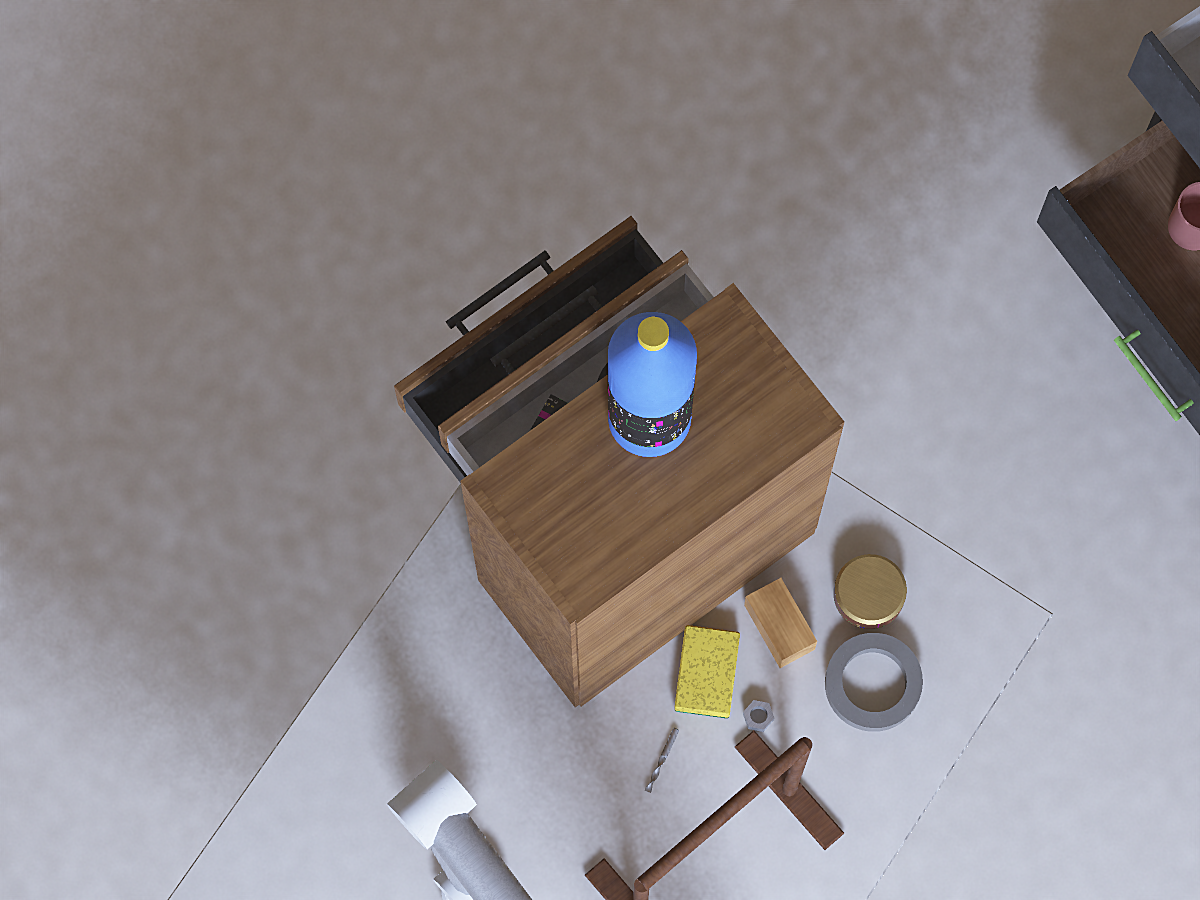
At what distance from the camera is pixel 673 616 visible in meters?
3.792

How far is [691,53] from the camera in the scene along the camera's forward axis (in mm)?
4907

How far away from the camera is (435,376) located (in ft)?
11.908

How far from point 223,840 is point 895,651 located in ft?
2.681

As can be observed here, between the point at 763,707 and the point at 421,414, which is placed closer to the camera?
the point at 421,414

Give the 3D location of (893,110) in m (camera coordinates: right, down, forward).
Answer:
(0.433, -0.501, 4.884)

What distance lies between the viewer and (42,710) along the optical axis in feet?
15.289

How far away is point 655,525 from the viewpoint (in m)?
3.460

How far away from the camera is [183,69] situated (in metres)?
4.903

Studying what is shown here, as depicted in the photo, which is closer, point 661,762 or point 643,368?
point 643,368

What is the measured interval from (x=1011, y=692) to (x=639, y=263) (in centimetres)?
121.0

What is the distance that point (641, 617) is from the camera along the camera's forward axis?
12.001ft

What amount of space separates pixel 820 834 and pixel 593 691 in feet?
1.023

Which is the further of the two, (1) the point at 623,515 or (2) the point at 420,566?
(2) the point at 420,566

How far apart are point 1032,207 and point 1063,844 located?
3.065 feet

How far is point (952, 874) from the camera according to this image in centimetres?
459.8

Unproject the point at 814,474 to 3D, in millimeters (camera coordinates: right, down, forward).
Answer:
(234, 27, 3614)

